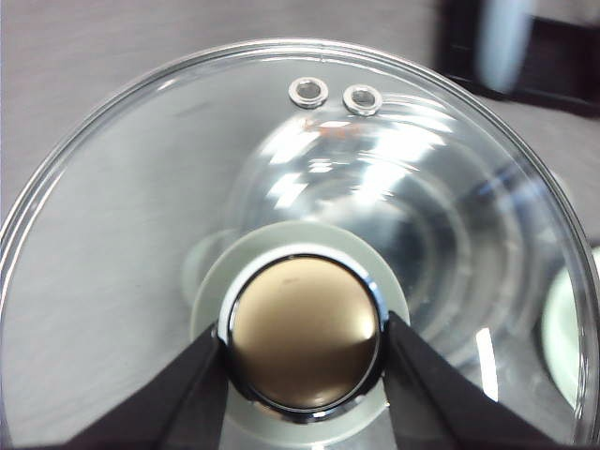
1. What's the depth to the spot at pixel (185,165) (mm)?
About 479 millimeters.
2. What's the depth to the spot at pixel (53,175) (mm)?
About 164 millimeters.
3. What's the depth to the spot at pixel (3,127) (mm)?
About 476 millimeters.
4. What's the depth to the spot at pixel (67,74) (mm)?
About 496 millimeters.
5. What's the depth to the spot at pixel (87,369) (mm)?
About 420 millimeters.
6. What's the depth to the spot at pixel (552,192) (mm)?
About 179 millimeters.
